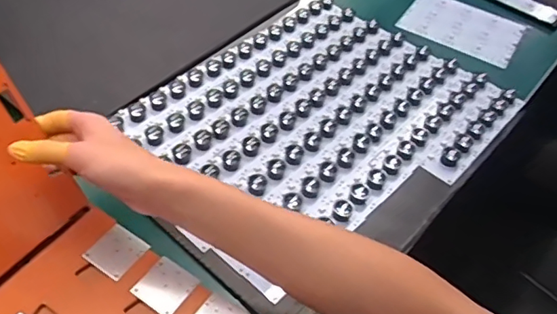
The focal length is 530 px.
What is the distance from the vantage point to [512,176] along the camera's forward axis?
1.192 meters

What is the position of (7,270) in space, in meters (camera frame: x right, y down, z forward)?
(-0.239, 0.100, 0.448)

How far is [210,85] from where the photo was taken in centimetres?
70.0

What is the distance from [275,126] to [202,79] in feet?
0.413

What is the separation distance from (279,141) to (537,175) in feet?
2.432

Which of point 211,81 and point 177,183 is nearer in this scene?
point 177,183

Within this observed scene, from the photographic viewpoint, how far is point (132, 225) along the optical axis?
0.528 metres

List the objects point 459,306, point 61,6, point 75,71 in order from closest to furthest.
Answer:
1. point 459,306
2. point 75,71
3. point 61,6

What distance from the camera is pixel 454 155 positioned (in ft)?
2.171

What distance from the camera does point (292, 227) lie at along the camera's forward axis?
0.428m

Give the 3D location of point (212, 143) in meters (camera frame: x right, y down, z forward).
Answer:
(-0.079, -0.017, 0.631)

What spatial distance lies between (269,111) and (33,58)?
312 millimetres

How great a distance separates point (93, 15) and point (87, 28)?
0.035 m

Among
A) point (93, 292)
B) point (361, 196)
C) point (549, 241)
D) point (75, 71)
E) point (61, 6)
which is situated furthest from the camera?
point (549, 241)

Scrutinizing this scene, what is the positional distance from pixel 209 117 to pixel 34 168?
0.795ft

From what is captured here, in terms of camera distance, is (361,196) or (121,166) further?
(361,196)

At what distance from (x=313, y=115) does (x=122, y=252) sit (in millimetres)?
309

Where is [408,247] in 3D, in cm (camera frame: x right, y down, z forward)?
(13.9, 9.8, 58.5)

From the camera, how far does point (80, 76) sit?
66.4cm

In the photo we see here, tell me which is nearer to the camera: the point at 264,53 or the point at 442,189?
the point at 442,189

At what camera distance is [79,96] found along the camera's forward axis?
24.90 inches

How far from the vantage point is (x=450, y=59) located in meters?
0.796

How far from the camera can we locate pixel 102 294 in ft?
1.501
